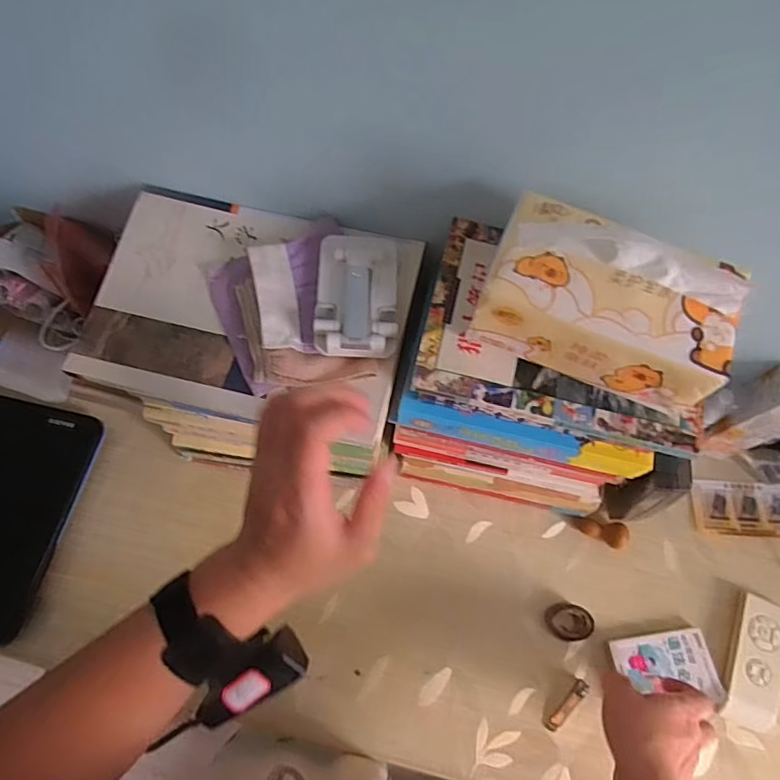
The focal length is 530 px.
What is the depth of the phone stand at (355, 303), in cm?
41.9
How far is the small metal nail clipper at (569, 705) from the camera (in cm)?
54.8
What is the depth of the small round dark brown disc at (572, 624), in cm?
57.1
